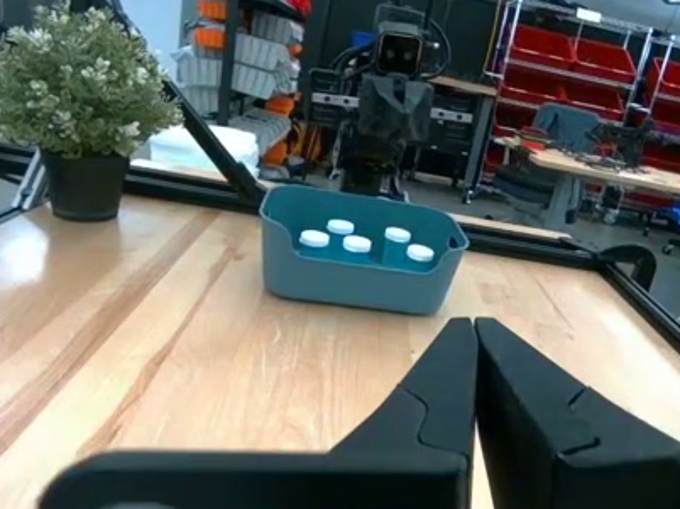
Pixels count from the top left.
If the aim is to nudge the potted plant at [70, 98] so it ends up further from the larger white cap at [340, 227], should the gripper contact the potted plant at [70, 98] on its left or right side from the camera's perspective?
right
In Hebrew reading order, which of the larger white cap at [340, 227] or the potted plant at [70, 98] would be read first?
the larger white cap
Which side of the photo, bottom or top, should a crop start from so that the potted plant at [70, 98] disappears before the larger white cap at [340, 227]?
top
